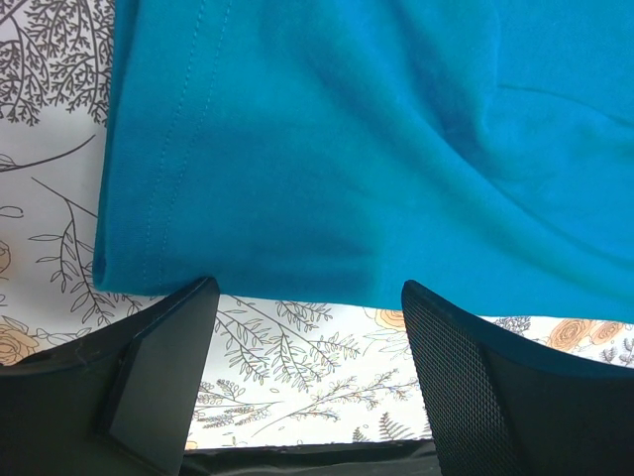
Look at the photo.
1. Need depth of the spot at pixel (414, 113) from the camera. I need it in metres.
0.131
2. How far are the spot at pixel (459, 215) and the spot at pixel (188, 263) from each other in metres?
0.113
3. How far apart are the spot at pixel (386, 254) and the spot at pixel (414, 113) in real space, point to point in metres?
0.060
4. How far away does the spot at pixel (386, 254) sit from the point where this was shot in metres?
0.167
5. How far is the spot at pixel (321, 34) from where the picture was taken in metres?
0.114
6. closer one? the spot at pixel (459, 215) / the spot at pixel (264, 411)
spot at pixel (459, 215)
